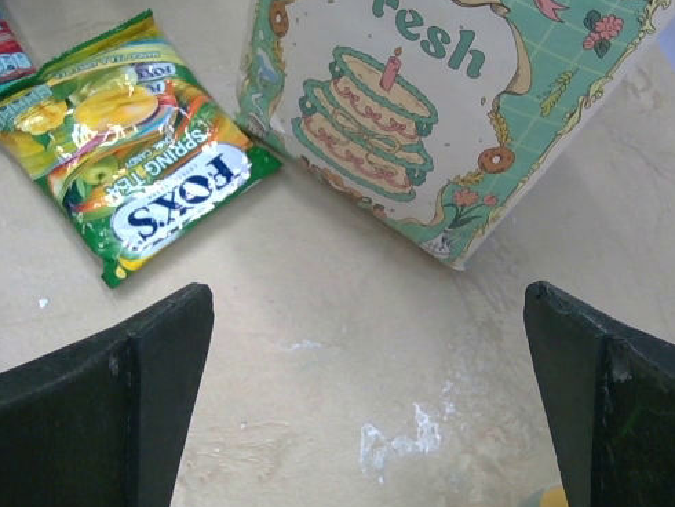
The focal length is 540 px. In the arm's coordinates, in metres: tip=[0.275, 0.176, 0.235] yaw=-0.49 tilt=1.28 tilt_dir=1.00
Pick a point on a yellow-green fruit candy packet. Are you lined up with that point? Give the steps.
Yellow-green fruit candy packet: pixel (116, 128)
Where the gripper would land if lowered vertically: (280, 383)
Error right in the picture ≈ -0.119 m
Error up in the picture ≈ 0.155 m
Picture right, in the arm's axes = (cos(yaw), sin(yaw)) = (cos(-0.49), sin(-0.49)) = (0.882, -0.471)
Picture up, in the arm's axes = (-sin(yaw), cos(yaw)) = (0.471, 0.882)
Move = error right × picture right + error up × picture up = -0.119 × (0.882, -0.471) + 0.155 × (0.471, 0.882) = (-0.032, 0.193) m
Goal = tip + move = (0.275, 0.176) + (-0.032, 0.193) = (0.243, 0.369) m
Length of the move = √((-0.032)² + 0.193²) = 0.196 m
Lined up (within 0.02 m)? 0.196 ≥ 0.02, so no
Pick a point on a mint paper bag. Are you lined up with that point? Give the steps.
Mint paper bag: pixel (437, 39)
Where the gripper would land if lowered vertically: (280, 383)
Error right in the picture ≈ 0.051 m
Error up in the picture ≈ 0.147 m
Picture right, in the arm's axes = (cos(yaw), sin(yaw)) = (cos(-0.49), sin(-0.49)) = (0.882, -0.471)
Picture up, in the arm's axes = (-sin(yaw), cos(yaw)) = (0.471, 0.882)
Move = error right × picture right + error up × picture up = 0.051 × (0.882, -0.471) + 0.147 × (0.471, 0.882) = (0.114, 0.106) m
Goal = tip + move = (0.275, 0.176) + (0.114, 0.106) = (0.389, 0.282) m
Length of the move = √(0.114² + 0.106²) = 0.156 m
Lined up (within 0.02 m)? 0.156 ≥ 0.02, so no
